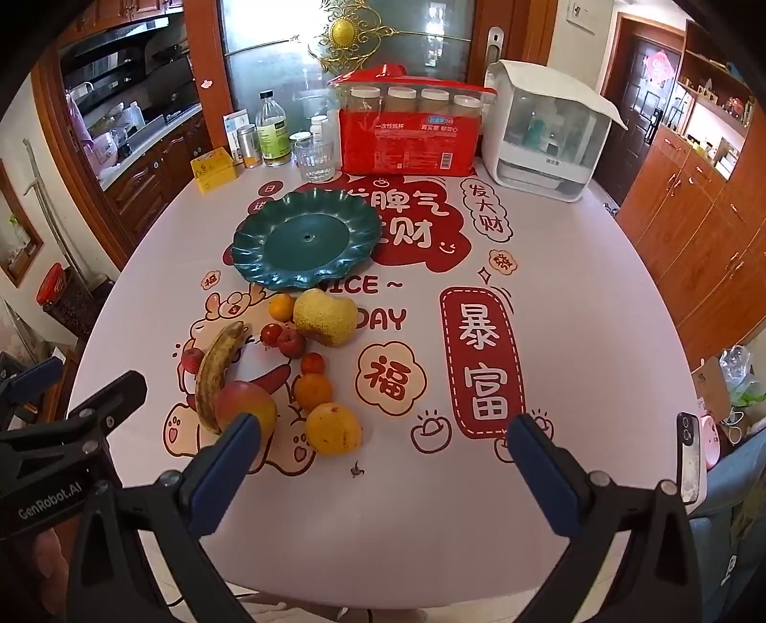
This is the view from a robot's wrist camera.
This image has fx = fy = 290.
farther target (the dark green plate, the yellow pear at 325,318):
the dark green plate
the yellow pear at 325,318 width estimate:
7 centimeters
